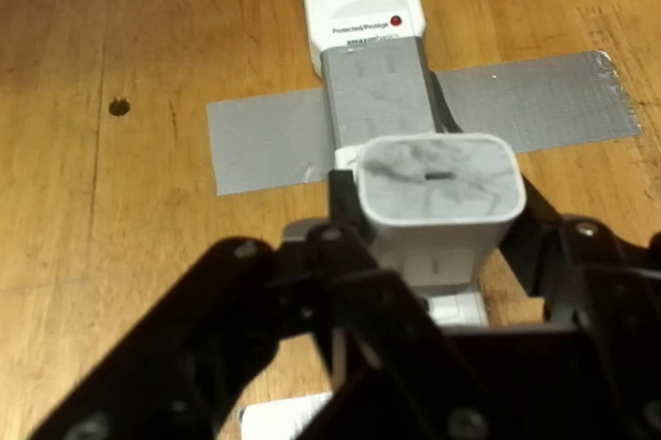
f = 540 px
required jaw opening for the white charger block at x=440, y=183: 0.042 metres
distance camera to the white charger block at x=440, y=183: 0.142 metres
